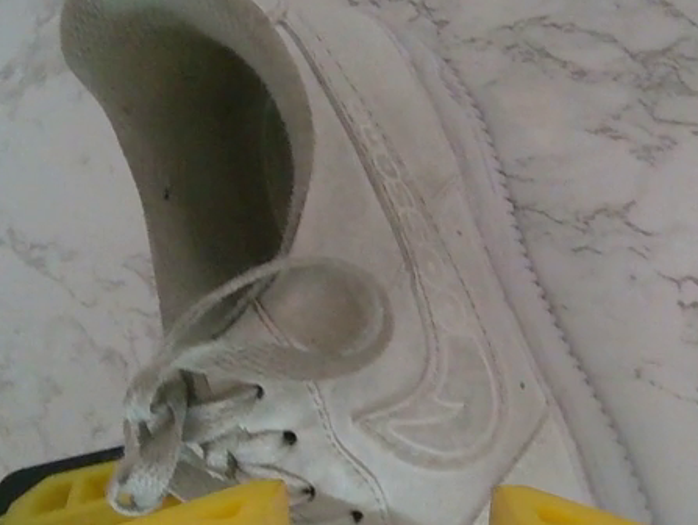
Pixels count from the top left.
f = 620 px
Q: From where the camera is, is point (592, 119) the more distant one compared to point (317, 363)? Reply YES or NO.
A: YES
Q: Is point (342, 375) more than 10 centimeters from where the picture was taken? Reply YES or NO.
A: YES
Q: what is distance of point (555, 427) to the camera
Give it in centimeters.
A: 16
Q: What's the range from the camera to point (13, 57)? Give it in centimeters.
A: 39
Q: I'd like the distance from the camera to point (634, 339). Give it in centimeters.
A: 18
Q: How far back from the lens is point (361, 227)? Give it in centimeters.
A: 14
